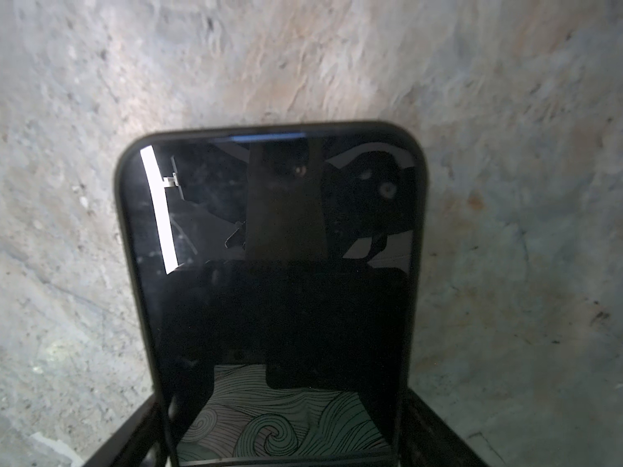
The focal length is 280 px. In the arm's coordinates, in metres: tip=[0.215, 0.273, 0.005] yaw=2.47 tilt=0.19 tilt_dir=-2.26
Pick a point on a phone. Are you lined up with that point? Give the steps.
Phone: at (286, 433)
Going straight down, the gripper lands at: (276, 405)
Error right in the picture ≈ 0.003 m
Error up in the picture ≈ -0.003 m
Picture right, in the arm's axes = (cos(yaw), sin(yaw)) = (cos(2.47), sin(2.47)) = (-0.783, 0.622)
Picture up, in the arm's axes = (-sin(yaw), cos(yaw)) = (-0.622, -0.783)
Move = error right · picture right + error up · picture up = 0.003 · (-0.783, 0.622) + (-0.003) · (-0.622, -0.783) = (0.000, 0.004) m
New position = tip + move = (0.215, 0.273) + (0.000, 0.004) = (0.215, 0.277) m
Distance to move = √(0.000² + 0.004²) = 0.004 m
Lined up (within 0.02 m)? 0.004 < 0.02, so yes
